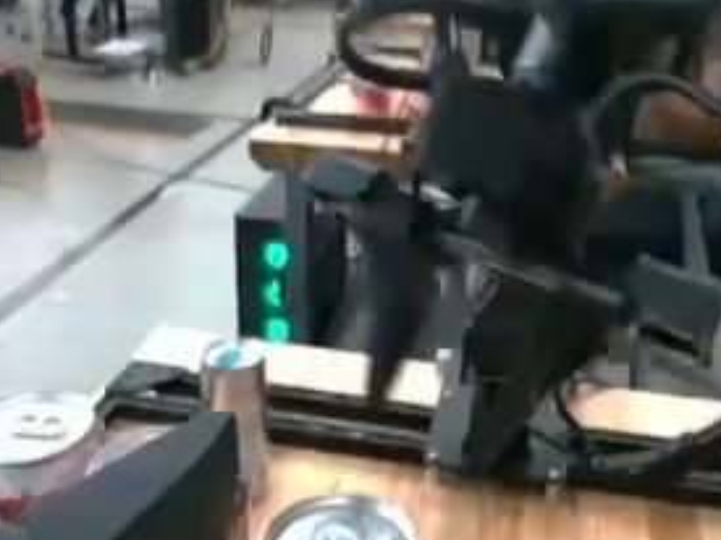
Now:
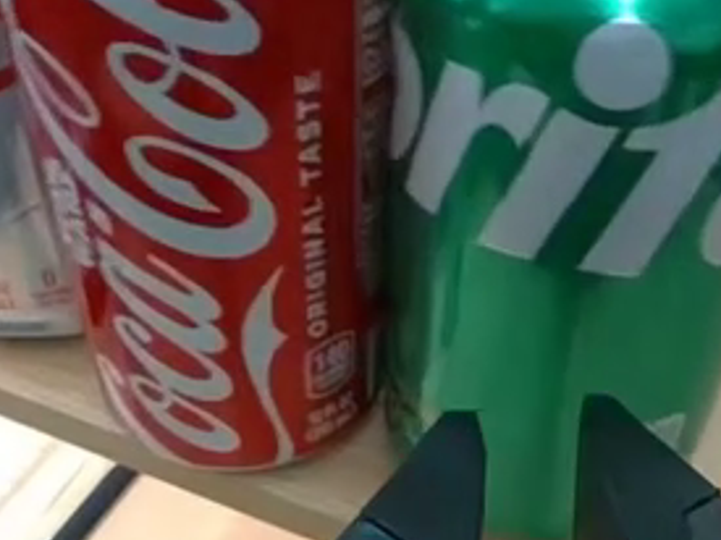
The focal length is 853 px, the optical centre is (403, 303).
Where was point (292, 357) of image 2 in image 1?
out of view
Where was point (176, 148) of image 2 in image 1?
out of view
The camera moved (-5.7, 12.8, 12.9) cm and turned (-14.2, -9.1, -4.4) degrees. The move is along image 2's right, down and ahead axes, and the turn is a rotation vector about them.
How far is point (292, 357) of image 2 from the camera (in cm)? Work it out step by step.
Match in image 1: out of view, so can't triangulate
Estimated depth ≈ 16.2 cm
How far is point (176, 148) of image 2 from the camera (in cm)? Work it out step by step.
Match in image 1: out of view, so can't triangulate
Estimated depth ≈ 12.9 cm
